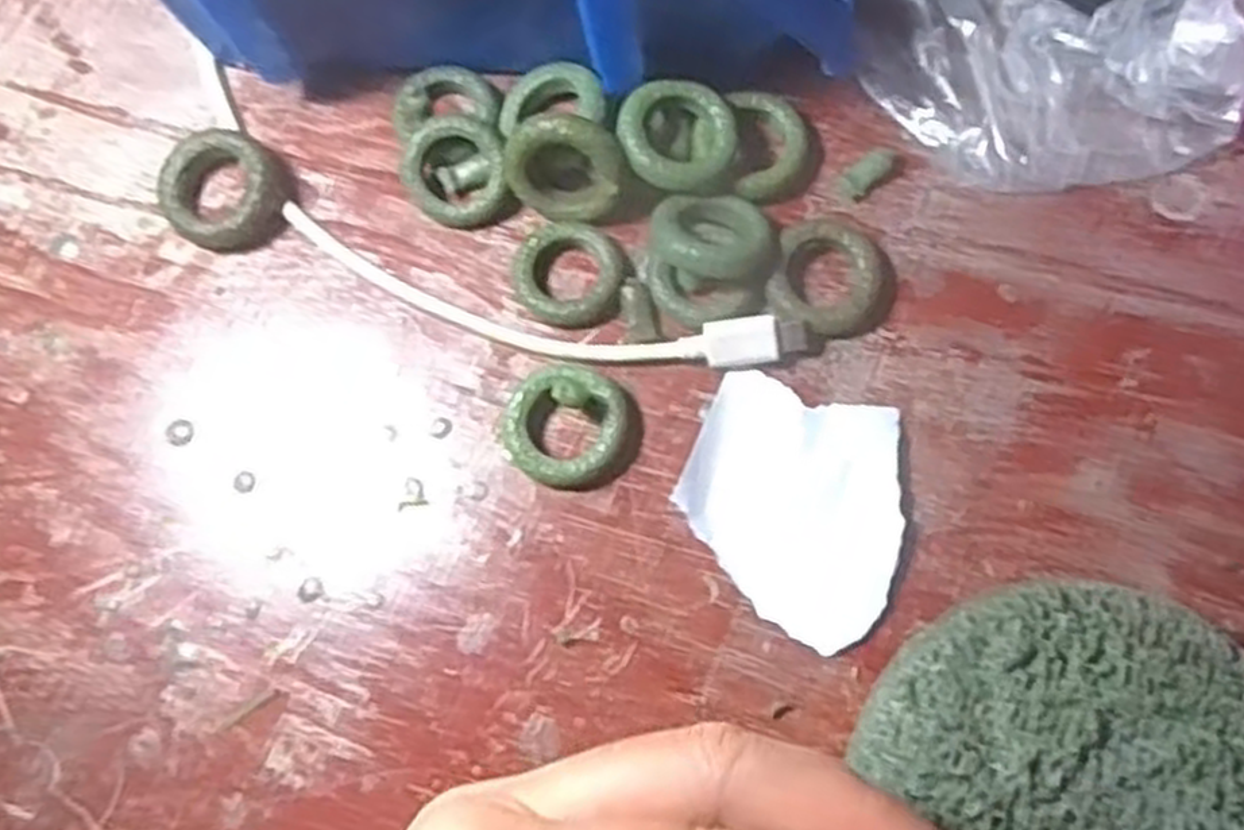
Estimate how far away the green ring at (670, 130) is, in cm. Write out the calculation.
Opposite edges: (616, 136), (738, 136)
Physical span ≈ 3.1 cm
Span in pixels = 738 - 616 = 122 px
Focal length ≈ 1070 px
Depth = focal length · physical span / span in pixels = 1070 · 3.1 / 122 = 27.2 cm
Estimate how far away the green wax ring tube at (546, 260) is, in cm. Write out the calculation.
Opposite edges: (512, 273), (629, 273)
Physical span ≈ 3.0 cm
Span in pixels = 629 - 512 = 117 px
Depth = focal length · physical span / span in pixels = 1070 · 3.0 / 117 = 27.4 cm
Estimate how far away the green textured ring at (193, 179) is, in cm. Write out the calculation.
Opposite edges: (156, 190), (296, 190)
Physical span ≈ 3.6 cm
Span in pixels = 296 - 156 = 140 px
Depth = focal length · physical span / span in pixels = 1070 · 3.6 / 140 = 27.5 cm
